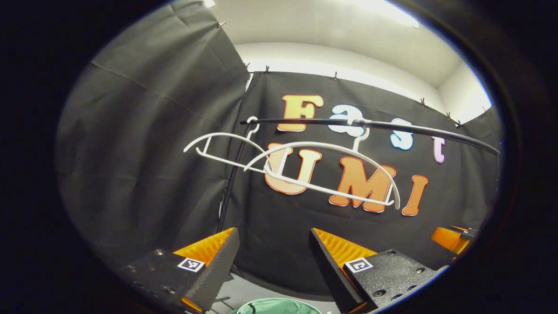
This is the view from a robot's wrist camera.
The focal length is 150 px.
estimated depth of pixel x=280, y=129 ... 0.930 metres
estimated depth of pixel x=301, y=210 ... 0.780 metres
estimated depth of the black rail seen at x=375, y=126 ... 0.268 metres
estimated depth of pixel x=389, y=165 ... 0.706 metres
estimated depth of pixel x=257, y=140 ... 0.964 metres
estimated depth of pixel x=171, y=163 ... 0.562 metres
